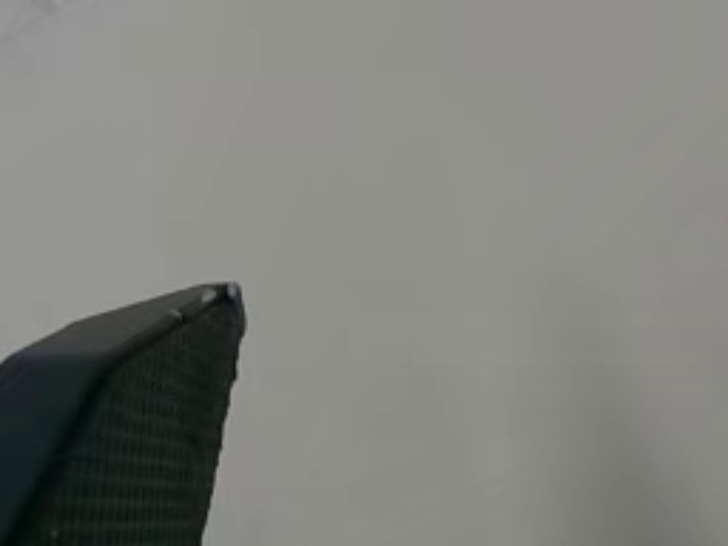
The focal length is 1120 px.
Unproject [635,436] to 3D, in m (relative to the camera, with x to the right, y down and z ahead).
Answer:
(0.040, 0.024, 0.163)

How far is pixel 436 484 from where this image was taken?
0.176 m

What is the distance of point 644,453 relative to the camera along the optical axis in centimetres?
16.1

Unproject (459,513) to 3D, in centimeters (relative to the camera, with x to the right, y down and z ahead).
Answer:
(1.5, 3.6, 17.1)

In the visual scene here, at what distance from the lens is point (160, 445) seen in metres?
0.085

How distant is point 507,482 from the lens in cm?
17.0

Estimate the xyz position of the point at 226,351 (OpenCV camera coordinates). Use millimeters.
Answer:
(-12, 7, 102)

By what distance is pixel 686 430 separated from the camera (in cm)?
15.8

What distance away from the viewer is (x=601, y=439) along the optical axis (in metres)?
0.166

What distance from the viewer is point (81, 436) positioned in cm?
7.1

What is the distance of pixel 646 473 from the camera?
0.159m

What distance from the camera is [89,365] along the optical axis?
77 millimetres
